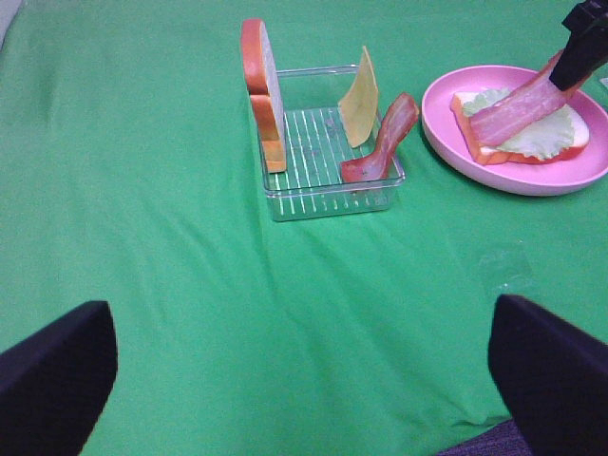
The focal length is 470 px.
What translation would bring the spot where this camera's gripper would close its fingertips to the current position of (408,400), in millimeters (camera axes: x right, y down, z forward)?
(81, 114, 235)

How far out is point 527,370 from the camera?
104 mm

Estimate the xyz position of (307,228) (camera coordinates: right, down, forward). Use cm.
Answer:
(0.5, 2.1, 46.0)

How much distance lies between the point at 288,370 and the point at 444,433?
0.122 meters

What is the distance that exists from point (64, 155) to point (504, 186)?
1.543 ft

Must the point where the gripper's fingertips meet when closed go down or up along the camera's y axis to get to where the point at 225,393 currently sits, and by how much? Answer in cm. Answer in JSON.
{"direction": "down", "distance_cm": 10.9}

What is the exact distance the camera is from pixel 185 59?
25.44 inches

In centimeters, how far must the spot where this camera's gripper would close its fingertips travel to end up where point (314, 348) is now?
27.2

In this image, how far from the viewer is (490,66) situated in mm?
590

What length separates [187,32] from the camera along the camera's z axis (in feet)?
2.263

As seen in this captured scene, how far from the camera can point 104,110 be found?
1.874 ft

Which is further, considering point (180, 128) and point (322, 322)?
point (180, 128)

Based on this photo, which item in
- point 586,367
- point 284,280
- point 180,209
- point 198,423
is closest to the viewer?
point 586,367

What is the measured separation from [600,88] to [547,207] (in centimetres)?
24.5

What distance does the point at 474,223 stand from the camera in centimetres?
46.7

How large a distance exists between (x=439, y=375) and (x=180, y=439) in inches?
7.81

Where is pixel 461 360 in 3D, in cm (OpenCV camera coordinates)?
(12.7, 12.2, 37.6)

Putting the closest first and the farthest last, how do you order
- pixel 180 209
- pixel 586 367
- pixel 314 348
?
pixel 586 367, pixel 314 348, pixel 180 209

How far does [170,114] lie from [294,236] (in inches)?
9.33

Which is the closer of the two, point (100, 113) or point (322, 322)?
point (322, 322)

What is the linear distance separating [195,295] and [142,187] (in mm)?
148

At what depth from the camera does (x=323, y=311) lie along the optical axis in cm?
40.2

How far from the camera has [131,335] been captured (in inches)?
15.18

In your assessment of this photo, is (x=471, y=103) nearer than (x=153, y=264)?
No

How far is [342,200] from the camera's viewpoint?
1.540ft

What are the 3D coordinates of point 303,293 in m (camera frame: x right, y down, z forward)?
(0.001, 0.076, 0.413)

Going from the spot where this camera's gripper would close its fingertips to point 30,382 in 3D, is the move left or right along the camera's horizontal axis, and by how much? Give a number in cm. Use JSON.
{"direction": "left", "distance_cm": 4.9}
